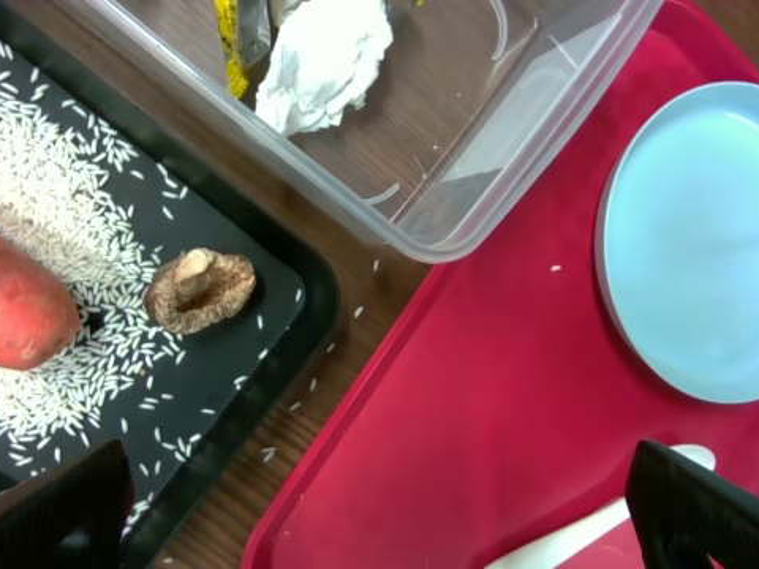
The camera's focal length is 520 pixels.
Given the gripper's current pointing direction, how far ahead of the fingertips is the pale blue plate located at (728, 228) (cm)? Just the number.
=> 22.8
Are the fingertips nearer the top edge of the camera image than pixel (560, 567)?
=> Yes
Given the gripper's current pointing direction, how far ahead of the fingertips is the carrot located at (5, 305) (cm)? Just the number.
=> 9.3
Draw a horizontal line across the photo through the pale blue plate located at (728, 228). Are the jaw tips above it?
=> No
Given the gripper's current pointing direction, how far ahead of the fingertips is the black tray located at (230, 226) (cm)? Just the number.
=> 15.9
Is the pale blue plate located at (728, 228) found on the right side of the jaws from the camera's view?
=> Yes
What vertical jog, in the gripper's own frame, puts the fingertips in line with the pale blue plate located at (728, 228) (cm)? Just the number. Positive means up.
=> -3.4
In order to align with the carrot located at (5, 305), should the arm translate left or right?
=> left
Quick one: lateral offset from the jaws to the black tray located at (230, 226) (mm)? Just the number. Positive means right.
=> -72
